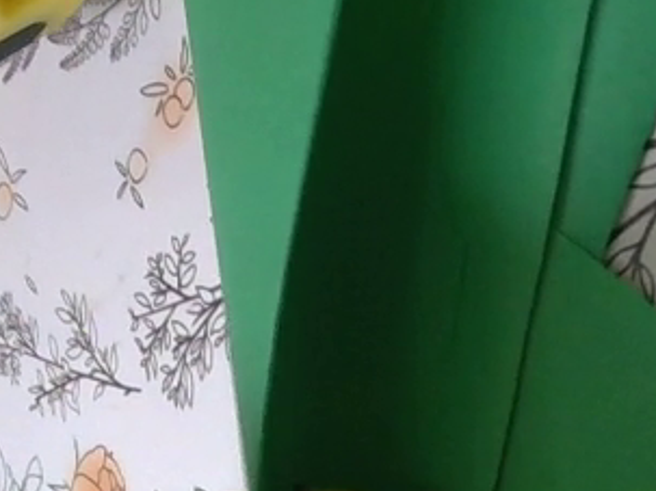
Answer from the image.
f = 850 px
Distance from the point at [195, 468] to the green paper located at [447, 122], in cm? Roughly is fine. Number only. 7
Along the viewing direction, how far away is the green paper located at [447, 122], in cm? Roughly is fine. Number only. 9
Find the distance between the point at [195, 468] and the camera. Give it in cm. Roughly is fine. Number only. 12
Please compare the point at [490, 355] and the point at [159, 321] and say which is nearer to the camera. point at [490, 355]
